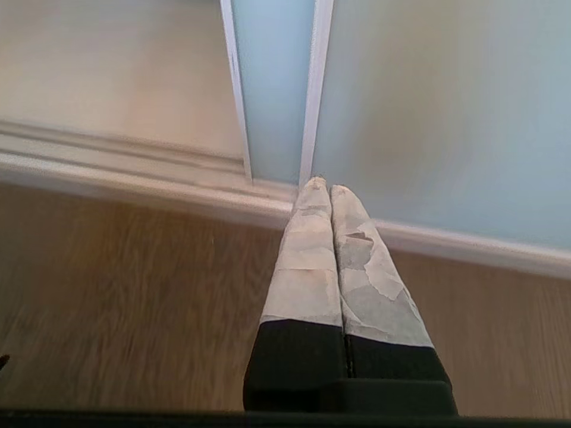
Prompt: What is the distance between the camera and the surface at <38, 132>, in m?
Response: It's roughly 0.776 m from the lens.

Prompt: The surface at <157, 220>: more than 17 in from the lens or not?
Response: Yes

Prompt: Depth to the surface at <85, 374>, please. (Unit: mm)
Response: I'd say 648 mm.

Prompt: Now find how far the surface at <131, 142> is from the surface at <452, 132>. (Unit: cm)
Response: ~59.3 cm

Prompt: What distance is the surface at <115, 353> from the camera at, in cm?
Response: It's 66.3 cm away.

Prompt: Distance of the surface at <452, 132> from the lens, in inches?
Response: The camera is 18.0 in from the surface at <452, 132>.

